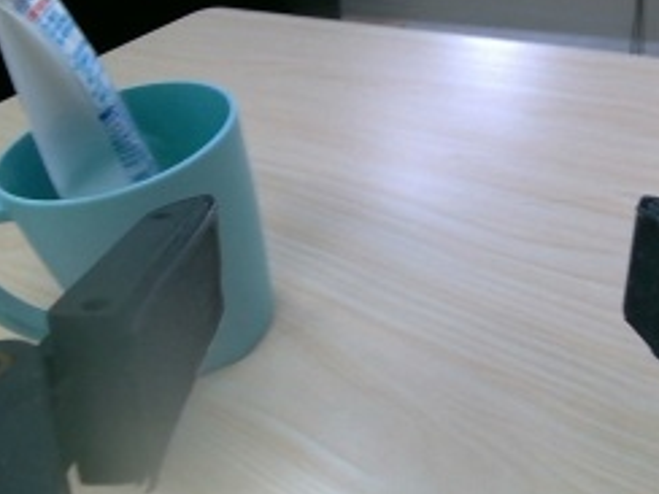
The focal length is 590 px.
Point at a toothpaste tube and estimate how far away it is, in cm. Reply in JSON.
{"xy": [95, 155], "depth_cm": 20.7}
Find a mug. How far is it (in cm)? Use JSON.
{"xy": [185, 112], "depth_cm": 24.7}
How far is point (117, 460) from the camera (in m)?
0.068
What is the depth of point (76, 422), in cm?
6.7
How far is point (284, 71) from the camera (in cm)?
49.5
